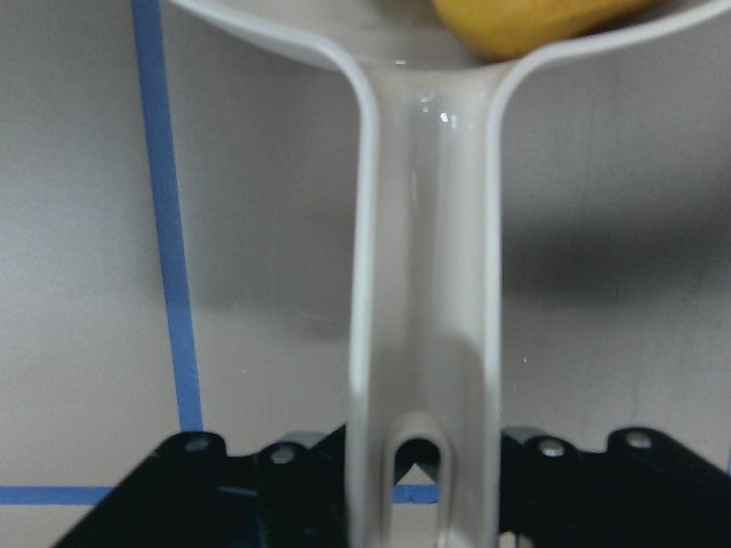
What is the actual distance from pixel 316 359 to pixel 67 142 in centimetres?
12.4

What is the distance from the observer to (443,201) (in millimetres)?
160

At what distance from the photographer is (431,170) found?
0.162 metres

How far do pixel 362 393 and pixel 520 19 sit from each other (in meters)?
0.118

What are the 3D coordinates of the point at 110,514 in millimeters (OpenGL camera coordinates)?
(-46, -42, -93)

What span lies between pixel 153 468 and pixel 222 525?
0.70 inches

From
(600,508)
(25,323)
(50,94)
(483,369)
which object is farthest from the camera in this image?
(25,323)

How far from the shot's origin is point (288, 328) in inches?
8.41

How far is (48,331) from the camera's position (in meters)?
0.213

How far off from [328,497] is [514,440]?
0.047m

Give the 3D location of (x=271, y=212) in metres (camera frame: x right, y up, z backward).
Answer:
(-0.039, 0.023, -0.202)

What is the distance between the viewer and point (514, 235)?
0.673ft

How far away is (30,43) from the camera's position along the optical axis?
18.6cm

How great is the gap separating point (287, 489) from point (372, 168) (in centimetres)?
8.8

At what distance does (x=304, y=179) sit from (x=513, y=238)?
0.083 meters

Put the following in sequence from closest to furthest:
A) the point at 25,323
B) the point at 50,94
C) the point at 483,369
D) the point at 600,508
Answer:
1. the point at 600,508
2. the point at 483,369
3. the point at 50,94
4. the point at 25,323

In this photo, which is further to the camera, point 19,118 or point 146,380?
point 146,380

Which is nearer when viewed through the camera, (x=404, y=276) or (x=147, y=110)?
(x=404, y=276)

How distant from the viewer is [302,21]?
18.3 centimetres

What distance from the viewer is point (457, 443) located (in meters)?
0.141

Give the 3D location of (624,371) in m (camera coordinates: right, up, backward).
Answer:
(0.103, -0.041, -0.219)

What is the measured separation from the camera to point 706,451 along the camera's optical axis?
0.753ft

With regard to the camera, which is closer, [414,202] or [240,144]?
[414,202]
